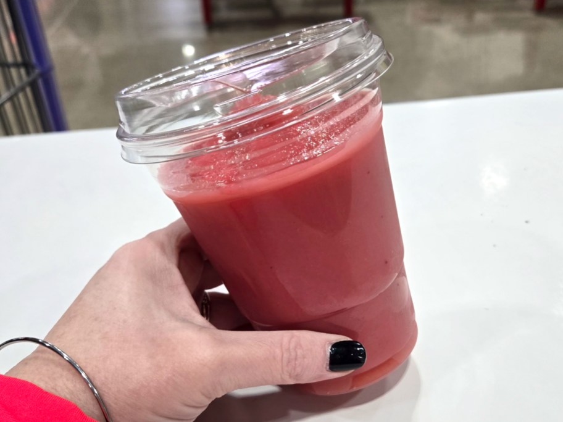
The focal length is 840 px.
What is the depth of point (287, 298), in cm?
31.2
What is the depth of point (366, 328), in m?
0.325
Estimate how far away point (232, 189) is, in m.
0.287
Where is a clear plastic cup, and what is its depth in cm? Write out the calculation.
Location: (286, 184)
Opposite edges: (218, 55), (387, 372)
Span in pixels = sqrt((387 - 218)^2 + (372 - 55)^2) = 359 px
True span: about 12.9 cm
Distance from the camera = focal length * true span / span in pixels = 840 * 12.9 / 359 = 30.2 cm
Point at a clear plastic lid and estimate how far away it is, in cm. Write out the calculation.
Location: (247, 90)
Opposite edges: (117, 134), (382, 44)
Span in pixels = sqrt((382 - 117)^2 + (134 - 44)^2) = 280 px
True span: about 9.9 cm
Distance from the camera = focal length * true span / span in pixels = 840 * 9.9 / 280 = 29.7 cm
